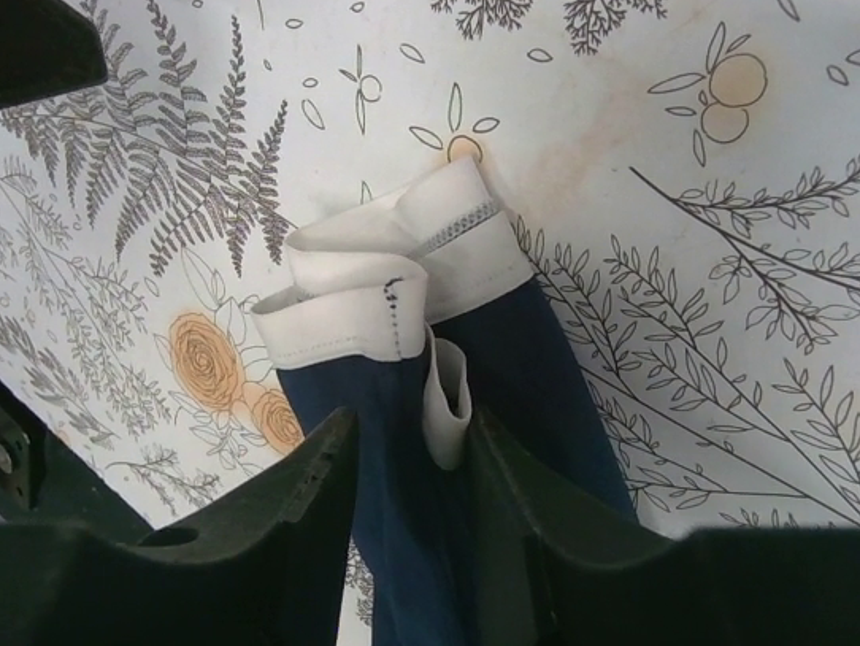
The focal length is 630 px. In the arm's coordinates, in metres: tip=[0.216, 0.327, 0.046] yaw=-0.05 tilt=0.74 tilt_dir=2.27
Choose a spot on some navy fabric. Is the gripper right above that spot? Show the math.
Navy fabric: at (527, 378)
Spot straight below the gripper: (410, 422)
Offset right in the image ≈ 0.024 m
Offset up in the image ≈ 0.012 m
Image right, in the arm's axes = (cos(yaw), sin(yaw)) = (cos(-0.05), sin(-0.05)) = (0.999, -0.050)
Image up, in the arm's axes = (-sin(yaw), cos(yaw)) = (0.050, 0.999)
Move = offset right × image right + offset up × image up = 0.024 × (0.999, -0.050) + 0.012 × (0.050, 0.999) = (0.025, 0.011) m
Goal = tip + move = (0.216, 0.327) + (0.025, 0.011) = (0.241, 0.338) m
Distance to move = √(0.025² + 0.011²) = 0.027 m
Lined up (within 0.02 m)? 0.027 ≥ 0.02, so no
